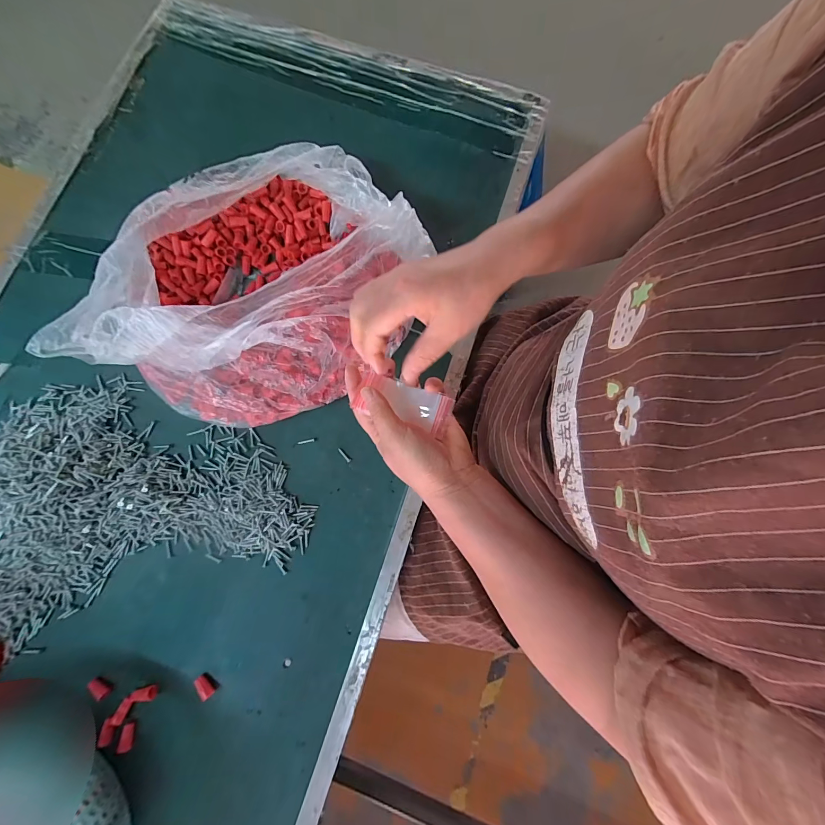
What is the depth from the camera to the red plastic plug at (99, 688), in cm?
36.8
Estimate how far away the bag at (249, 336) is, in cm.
40.7
